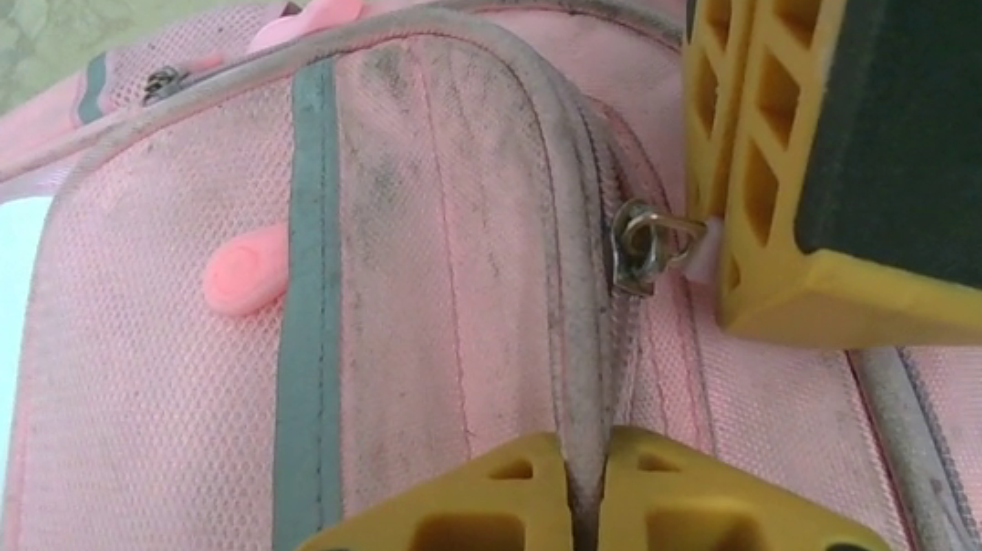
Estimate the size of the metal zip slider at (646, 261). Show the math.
True size ~ 1.2 cm
Edges: (634, 294), (665, 210)
Size in the image = sqrt((665 - 634)**2 + (294 - 210)**2) = 90 px
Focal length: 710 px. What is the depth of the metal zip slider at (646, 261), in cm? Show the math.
Depth = focal length * true size / size in the image = 710 * 1.2 / 90 = 9.5 cm
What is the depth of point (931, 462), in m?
0.100
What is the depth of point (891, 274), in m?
0.065
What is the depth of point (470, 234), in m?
0.109
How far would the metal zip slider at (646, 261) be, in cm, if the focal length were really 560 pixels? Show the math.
Depth = focal length * true size / size in the image = 560 * 1.2 / 90 = 7.5 cm
